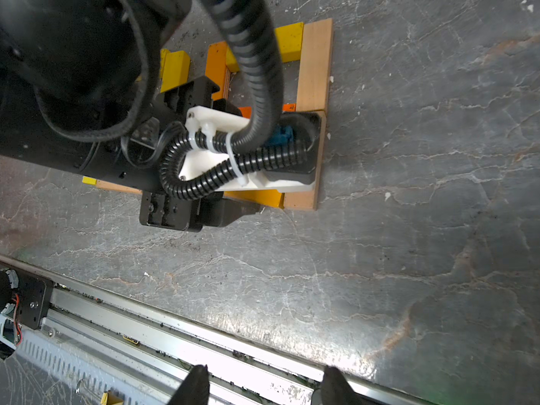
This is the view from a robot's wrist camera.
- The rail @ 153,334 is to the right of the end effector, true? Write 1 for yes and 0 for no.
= 0
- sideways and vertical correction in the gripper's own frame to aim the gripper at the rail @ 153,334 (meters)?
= 0.142 left, then 0.157 down
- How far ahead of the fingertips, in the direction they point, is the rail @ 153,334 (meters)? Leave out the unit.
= 0.164
